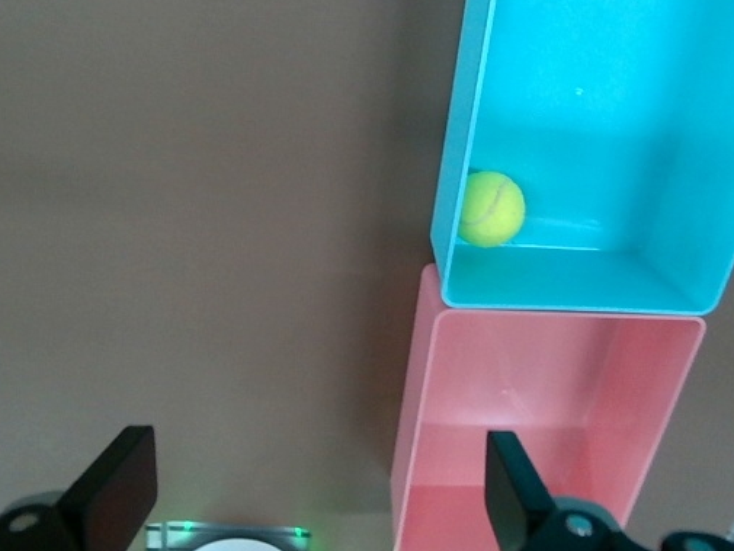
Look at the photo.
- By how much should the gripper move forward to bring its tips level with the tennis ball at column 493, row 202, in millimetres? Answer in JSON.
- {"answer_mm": 312}
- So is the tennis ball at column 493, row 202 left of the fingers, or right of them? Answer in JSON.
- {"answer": "right"}
